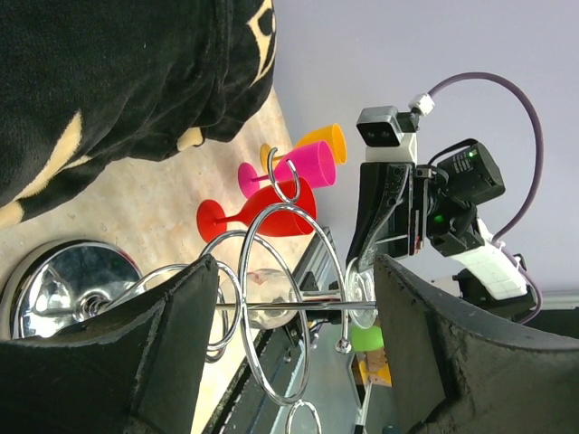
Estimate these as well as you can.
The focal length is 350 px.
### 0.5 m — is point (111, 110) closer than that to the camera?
Yes

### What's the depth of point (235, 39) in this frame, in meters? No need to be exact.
~0.37 m

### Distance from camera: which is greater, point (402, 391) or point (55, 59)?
Point (55, 59)

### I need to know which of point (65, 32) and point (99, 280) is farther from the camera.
Point (99, 280)

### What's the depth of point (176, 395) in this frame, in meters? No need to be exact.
~0.10 m

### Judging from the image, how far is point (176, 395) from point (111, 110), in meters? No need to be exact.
~0.21 m

